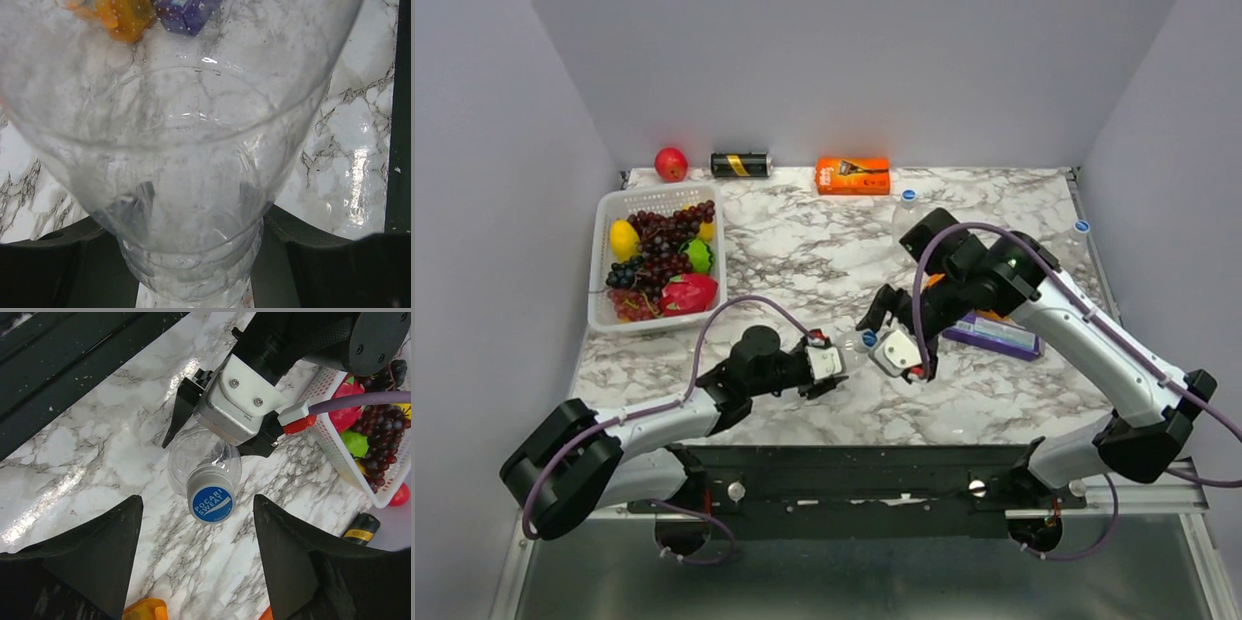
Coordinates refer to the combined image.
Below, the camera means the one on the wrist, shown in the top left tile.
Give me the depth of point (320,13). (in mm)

292 millimetres

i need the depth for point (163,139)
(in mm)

279 millimetres

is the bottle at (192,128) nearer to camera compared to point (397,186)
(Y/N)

N

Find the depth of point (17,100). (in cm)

36.4 centimetres

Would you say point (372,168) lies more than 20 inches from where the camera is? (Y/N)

N

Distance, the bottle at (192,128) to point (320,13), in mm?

203 millimetres

